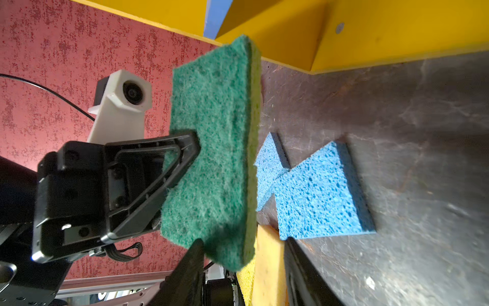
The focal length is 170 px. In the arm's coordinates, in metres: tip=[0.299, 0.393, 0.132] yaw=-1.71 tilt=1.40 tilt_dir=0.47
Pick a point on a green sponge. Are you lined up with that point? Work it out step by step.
Green sponge: pixel (209, 206)
Going straight down, the gripper lands at: (238, 246)
Gap right in the image ≈ 0.003 m
Gap up in the image ≈ 0.019 m
Image right, in the arm's axes = (cos(yaw), sin(yaw)) = (cos(-1.71), sin(-1.71)) = (-0.139, -0.990)
Image up, in the arm's axes = (-sin(yaw), cos(yaw)) = (0.990, -0.139)
Move = gap right × image right + gap up × image up = 0.003 × (-0.139, -0.990) + 0.019 × (0.990, -0.139) = (0.018, -0.006) m
Goal = tip + move = (0.299, 0.393) + (0.018, -0.006) = (0.317, 0.387) m
Distance to move = √(0.018² + (-0.006)²) = 0.019 m
Lined up (within 0.02 m)? 0.019 < 0.02, so yes
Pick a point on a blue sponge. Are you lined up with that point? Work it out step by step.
Blue sponge: pixel (321, 205)
Going straight down, the gripper lands at: (238, 246)
Gap right in the image ≈ -0.039 m (measured parallel to the ground, though from here the point appears right of the landing spot)
Gap up in the image ≈ 0.031 m
Image right, in the arm's axes = (cos(yaw), sin(yaw)) = (cos(-1.71), sin(-1.71)) = (-0.139, -0.990)
Image up, in the arm's axes = (-sin(yaw), cos(yaw)) = (0.990, -0.139)
Move = gap right × image right + gap up × image up = -0.039 × (-0.139, -0.990) + 0.031 × (0.990, -0.139) = (0.036, 0.034) m
Goal = tip + move = (0.299, 0.393) + (0.036, 0.034) = (0.335, 0.427) m
Distance to move = √(0.036² + 0.034²) = 0.050 m
Lined up (within 0.02 m)? 0.050 ≥ 0.02, so no
